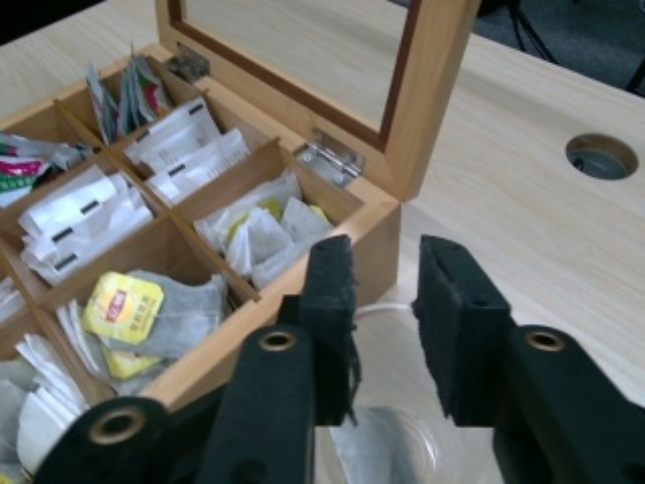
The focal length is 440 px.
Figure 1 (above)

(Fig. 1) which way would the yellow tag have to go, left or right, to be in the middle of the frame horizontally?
right
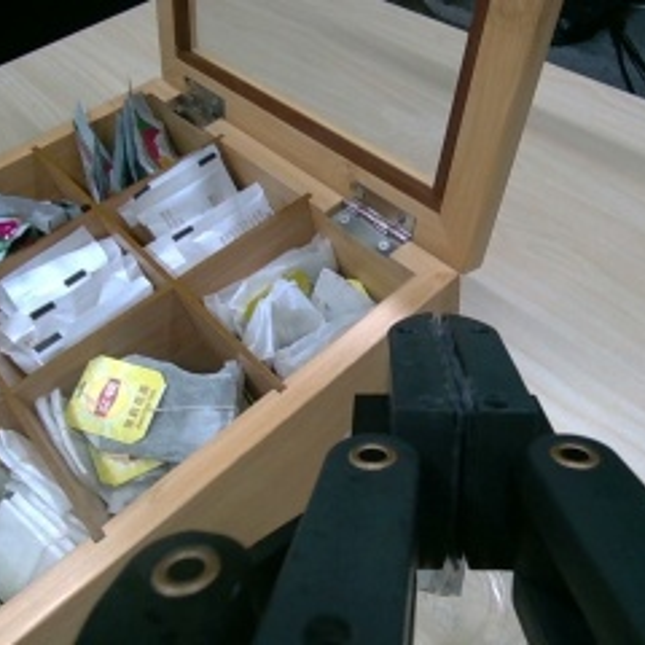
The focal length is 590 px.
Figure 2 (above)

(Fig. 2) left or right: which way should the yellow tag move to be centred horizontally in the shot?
right
